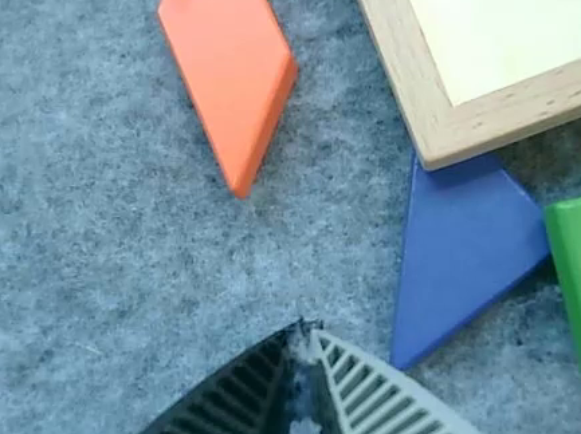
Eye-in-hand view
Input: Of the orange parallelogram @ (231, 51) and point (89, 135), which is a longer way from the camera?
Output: That would be point (89, 135).
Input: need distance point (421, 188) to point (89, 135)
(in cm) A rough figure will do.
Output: The distance is about 9 centimetres.
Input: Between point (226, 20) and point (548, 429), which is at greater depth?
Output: That's point (226, 20).
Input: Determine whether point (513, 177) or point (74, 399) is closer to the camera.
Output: Going with point (513, 177).
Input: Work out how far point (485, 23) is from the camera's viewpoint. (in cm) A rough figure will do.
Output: 13 centimetres or so.
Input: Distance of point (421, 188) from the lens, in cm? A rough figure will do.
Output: The camera is 13 centimetres from point (421, 188).
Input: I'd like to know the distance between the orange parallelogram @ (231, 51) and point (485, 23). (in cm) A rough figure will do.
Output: About 6 centimetres, straight-line.
